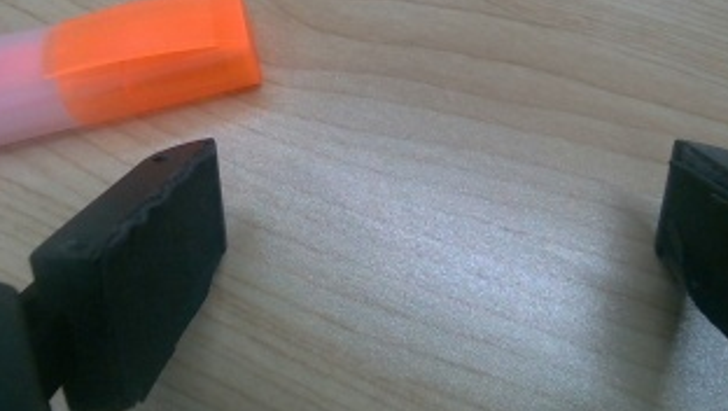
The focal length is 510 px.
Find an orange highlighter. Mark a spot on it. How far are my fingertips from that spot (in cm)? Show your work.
Where the fingertips would meet: pixel (435, 164), depth ≈ 11.2 cm
Orange highlighter: pixel (157, 52), depth ≈ 10.6 cm
Forward = object depth − fingertip depth = 10.6 − 11.2 = -0.6 cm
Right of the fingertips ≈ -5.9 cm
Down from the fingertips ≈ -2.4 cm
Total distance = √(forward² + right² + down²) = √((-0.6)² + (-5.9)² + (-2.4)²) = 6.4 cm
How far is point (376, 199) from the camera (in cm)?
10.7
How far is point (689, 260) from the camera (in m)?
0.081
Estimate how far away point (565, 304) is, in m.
0.098
